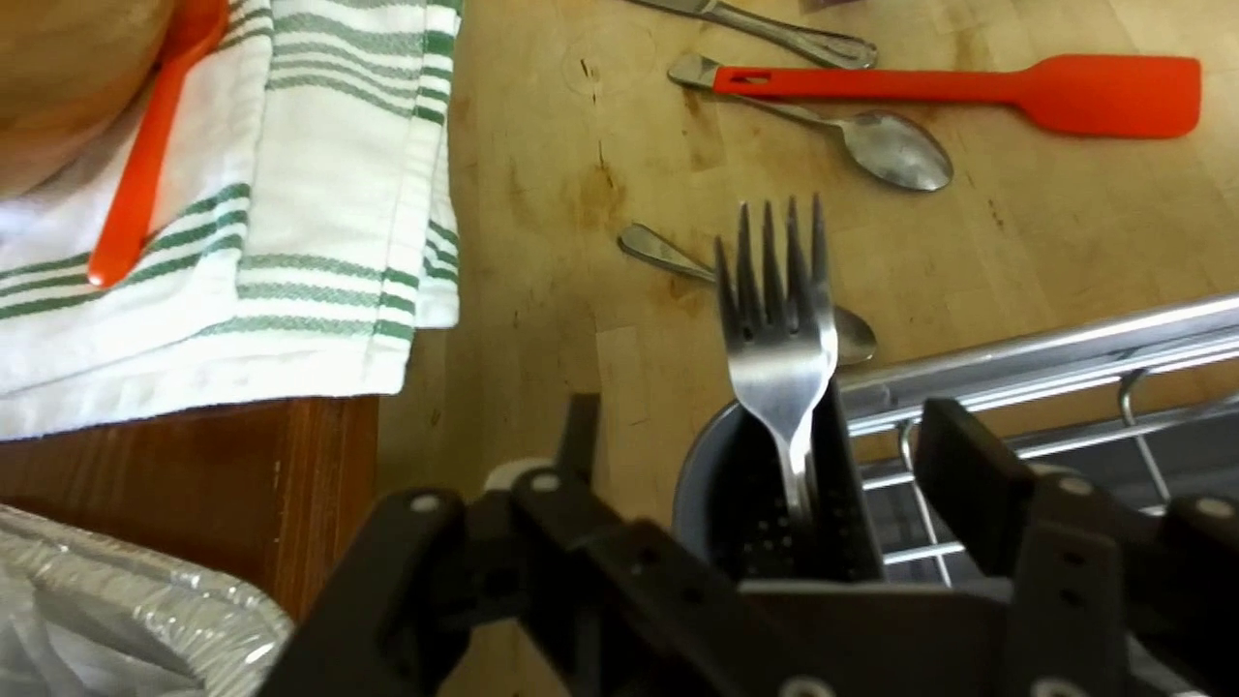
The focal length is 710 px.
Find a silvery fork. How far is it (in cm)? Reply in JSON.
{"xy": [780, 337], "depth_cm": 19.7}
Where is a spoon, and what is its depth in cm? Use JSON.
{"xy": [896, 151], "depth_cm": 39.5}
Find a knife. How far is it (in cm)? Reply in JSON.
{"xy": [832, 49], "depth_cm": 44.3}
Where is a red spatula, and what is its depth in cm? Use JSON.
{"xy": [1090, 95], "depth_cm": 38.9}
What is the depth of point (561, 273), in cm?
43.3
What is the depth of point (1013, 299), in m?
0.360
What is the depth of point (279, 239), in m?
0.267
